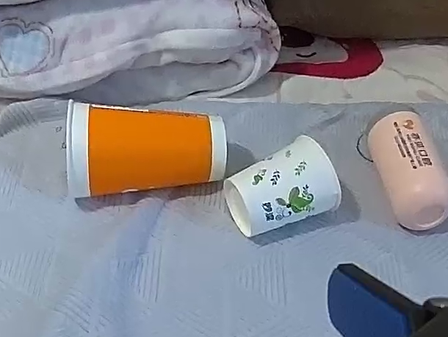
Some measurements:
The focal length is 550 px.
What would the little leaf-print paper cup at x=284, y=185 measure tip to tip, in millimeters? 93 millimeters
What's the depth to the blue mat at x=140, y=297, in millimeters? 416 millimeters
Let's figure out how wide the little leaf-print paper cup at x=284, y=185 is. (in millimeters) 58 millimeters
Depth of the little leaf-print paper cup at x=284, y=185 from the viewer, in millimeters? 425 millimeters
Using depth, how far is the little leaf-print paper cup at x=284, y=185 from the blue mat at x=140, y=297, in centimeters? 14.3 centimeters
